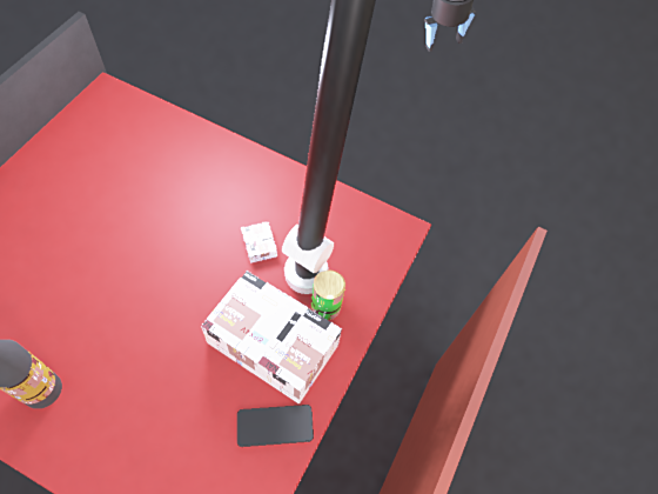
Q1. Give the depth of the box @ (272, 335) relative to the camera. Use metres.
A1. Roughly 1.09 meters.

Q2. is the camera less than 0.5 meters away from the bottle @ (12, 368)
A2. No.

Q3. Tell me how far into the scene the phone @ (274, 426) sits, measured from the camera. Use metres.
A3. Roughly 1.09 meters.

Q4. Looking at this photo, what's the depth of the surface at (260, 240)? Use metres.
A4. Roughly 1.27 meters.

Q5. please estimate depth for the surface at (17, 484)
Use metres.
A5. Roughly 1.74 meters.

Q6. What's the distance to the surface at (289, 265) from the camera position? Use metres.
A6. Roughly 1.24 meters.

